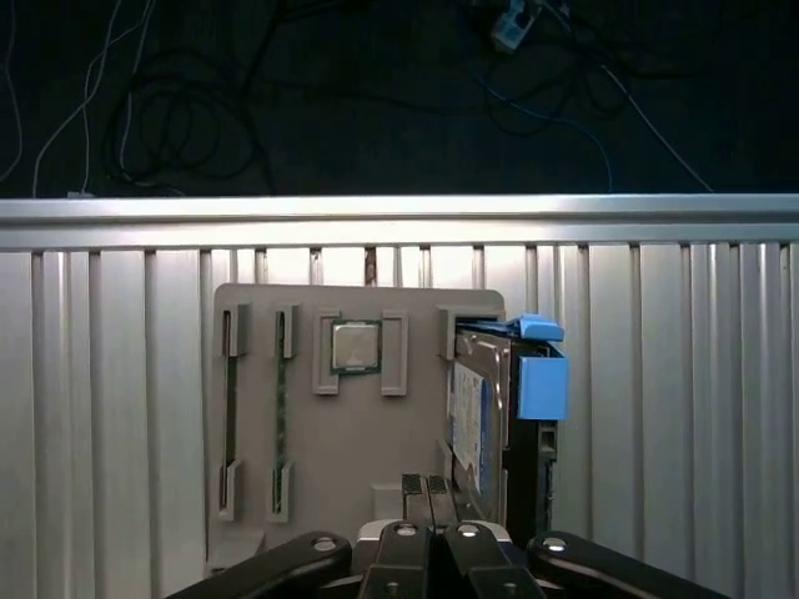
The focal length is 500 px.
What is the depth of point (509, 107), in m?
1.22
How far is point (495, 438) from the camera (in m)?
0.22
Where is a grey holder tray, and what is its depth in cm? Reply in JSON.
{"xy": [362, 456], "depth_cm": 35.4}
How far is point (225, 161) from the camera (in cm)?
118.8
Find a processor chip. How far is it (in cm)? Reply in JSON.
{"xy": [356, 346], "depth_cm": 34.6}
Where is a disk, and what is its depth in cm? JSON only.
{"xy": [493, 399], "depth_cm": 22.6}
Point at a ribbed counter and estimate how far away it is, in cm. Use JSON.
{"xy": [112, 412], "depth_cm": 35.4}
